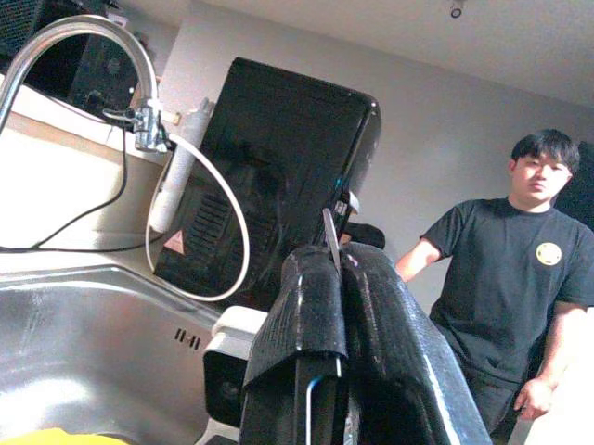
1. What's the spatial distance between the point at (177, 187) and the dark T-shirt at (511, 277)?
Approximately 0.965 metres.
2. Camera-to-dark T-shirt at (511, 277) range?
Approximately 1.081 metres.
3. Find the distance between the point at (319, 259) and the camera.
Approximately 0.083 metres.
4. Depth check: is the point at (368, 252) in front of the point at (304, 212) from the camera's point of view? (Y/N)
Y.
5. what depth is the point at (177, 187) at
Approximately 0.679 metres.
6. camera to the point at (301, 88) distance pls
Approximately 0.613 metres.
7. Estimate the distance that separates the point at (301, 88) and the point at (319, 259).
Approximately 0.580 metres.
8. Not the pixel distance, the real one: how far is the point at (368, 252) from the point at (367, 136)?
Approximately 0.575 metres.
